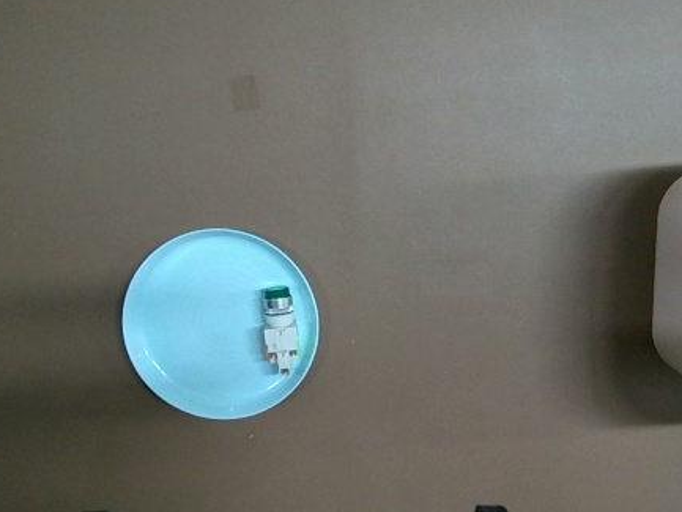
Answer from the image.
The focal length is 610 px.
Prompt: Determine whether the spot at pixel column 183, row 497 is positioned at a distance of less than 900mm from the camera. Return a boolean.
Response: true

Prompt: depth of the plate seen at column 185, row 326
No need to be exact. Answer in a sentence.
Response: In camera coordinates, the plate seen at column 185, row 326 has a depth of 580mm.

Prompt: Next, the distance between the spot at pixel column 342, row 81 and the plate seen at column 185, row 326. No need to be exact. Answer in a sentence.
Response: Between the spot at pixel column 342, row 81 and the plate seen at column 185, row 326, the distance is 272mm.

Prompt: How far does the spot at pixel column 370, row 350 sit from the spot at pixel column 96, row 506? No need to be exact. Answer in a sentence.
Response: The distance from the spot at pixel column 96, row 506 to the spot at pixel column 370, row 350 is 324mm.

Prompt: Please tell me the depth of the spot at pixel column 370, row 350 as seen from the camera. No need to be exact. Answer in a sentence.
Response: The camera is separated from the spot at pixel column 370, row 350 by 593mm.

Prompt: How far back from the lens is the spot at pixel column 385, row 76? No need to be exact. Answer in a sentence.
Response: The spot at pixel column 385, row 76 has a depth from the camera of 561mm.

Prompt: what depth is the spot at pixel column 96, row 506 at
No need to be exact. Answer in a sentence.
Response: The z-distance from the camera to the spot at pixel column 96, row 506 is 606mm.

